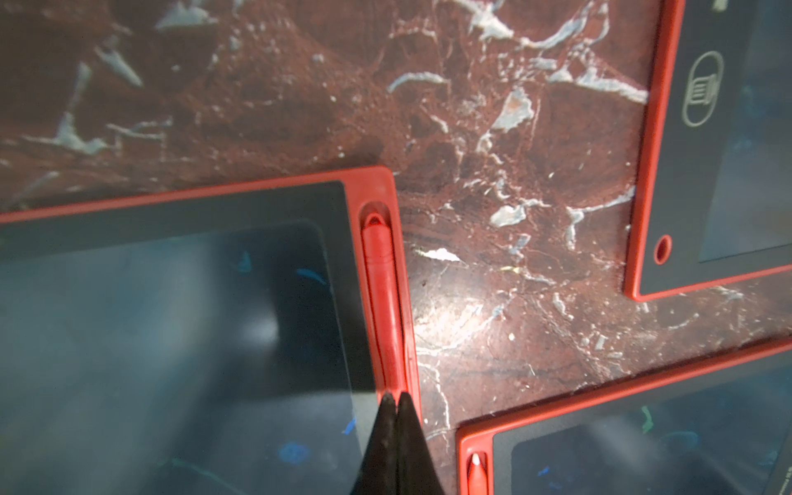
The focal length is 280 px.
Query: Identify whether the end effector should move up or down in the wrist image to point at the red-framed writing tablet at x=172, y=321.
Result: up
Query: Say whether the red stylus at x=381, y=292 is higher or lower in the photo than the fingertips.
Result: higher
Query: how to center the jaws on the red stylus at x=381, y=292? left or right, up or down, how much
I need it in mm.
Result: 5 mm to the left, 34 mm up
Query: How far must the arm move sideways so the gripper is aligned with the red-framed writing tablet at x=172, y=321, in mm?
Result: 69 mm to the left
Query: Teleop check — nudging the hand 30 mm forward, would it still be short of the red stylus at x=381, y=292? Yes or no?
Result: no
